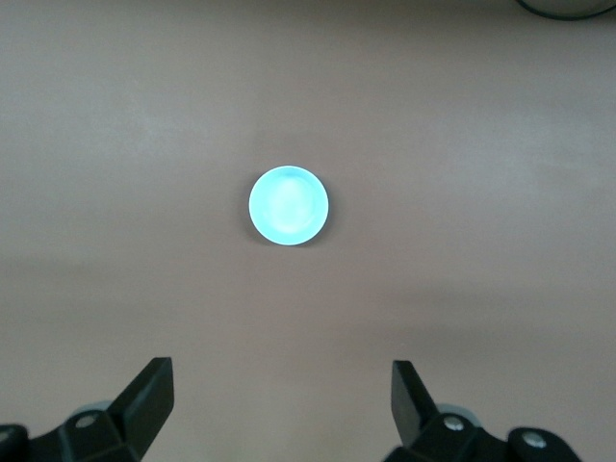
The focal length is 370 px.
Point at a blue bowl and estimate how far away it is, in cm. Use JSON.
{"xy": [289, 207], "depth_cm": 59.3}
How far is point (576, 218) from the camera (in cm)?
61.9
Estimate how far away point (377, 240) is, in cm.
61.5
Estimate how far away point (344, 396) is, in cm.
64.0
